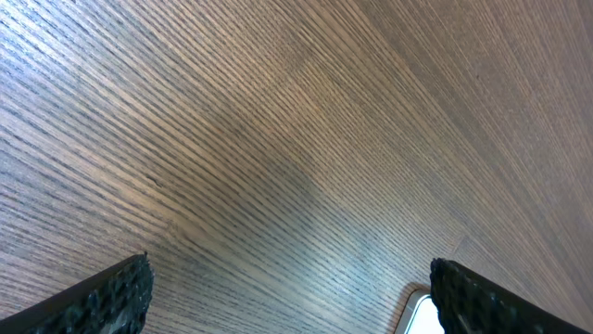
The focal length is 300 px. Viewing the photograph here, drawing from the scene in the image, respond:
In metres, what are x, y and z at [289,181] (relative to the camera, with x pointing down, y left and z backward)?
(0.006, 0.004, -0.140)

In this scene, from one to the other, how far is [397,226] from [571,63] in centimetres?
19.9

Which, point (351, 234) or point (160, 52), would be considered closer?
point (160, 52)

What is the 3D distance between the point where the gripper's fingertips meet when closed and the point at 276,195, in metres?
0.049

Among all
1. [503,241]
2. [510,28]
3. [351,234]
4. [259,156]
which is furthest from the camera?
[503,241]

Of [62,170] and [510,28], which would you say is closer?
[62,170]

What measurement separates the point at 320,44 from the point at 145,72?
0.074 m

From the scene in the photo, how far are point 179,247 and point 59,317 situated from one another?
63 mm

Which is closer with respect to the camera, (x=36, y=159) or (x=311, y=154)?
(x=36, y=159)

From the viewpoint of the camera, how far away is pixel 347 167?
0.504ft

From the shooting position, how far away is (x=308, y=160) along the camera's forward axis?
143 millimetres

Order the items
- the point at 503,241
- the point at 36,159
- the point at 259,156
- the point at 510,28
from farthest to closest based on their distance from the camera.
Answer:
the point at 503,241
the point at 510,28
the point at 259,156
the point at 36,159

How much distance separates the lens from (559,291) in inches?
11.19

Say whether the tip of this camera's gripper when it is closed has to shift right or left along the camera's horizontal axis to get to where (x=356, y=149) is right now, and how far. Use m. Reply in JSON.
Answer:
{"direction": "right", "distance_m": 0.031}

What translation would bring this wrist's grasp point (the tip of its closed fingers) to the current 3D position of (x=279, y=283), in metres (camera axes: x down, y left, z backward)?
(0.023, 0.008, -0.051)

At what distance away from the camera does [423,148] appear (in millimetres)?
175

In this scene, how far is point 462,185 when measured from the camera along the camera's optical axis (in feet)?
0.644

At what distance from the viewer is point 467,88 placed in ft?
0.602

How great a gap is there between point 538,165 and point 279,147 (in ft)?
0.724

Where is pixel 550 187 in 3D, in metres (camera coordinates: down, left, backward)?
(0.017, -0.211, -0.247)

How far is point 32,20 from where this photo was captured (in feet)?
0.304

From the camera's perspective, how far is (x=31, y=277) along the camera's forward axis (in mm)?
103

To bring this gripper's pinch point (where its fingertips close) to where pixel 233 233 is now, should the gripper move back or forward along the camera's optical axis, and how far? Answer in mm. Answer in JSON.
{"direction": "forward", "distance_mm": 37}

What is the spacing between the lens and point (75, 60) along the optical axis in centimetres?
9.9

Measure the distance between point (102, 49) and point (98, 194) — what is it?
0.165 feet

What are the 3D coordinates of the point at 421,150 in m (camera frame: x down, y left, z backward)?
(-0.010, -0.072, -0.174)

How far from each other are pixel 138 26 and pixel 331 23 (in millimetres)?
80
